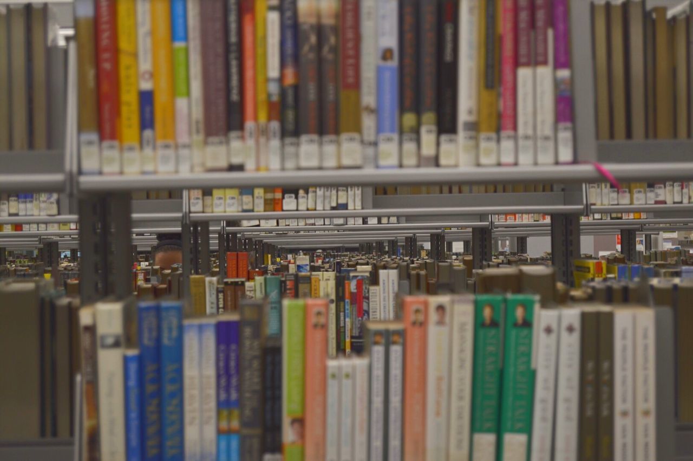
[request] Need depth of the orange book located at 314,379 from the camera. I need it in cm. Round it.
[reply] 117 cm
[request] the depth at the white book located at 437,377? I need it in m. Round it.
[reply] 1.17 m
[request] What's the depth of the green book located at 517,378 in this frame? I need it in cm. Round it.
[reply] 117 cm
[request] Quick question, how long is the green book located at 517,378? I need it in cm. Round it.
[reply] 21 cm
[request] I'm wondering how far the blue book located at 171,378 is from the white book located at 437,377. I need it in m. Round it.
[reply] 0.34 m
